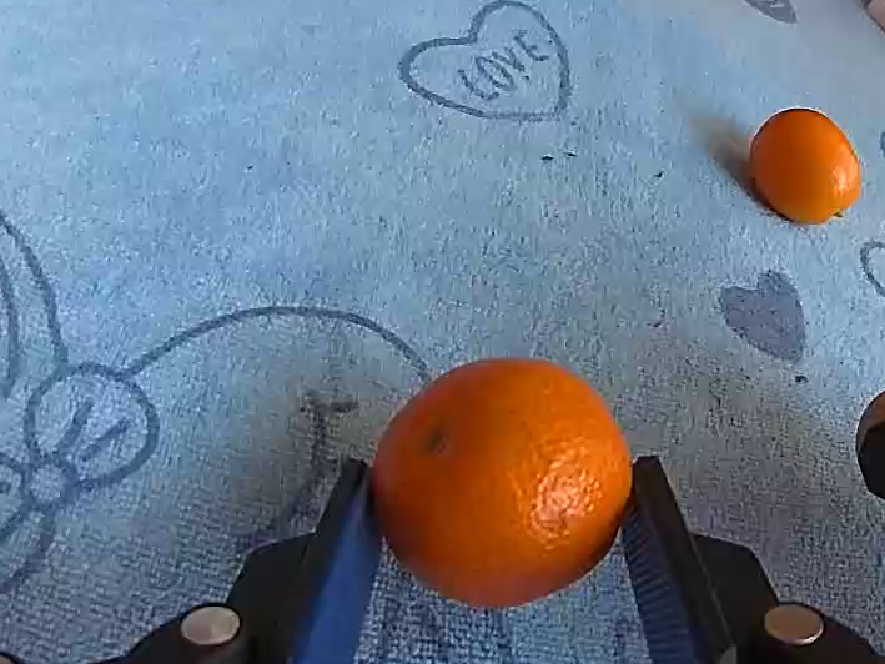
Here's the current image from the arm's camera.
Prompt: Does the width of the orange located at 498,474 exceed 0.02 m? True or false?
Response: True

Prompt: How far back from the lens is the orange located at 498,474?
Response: The orange located at 498,474 sits about 100 mm away.

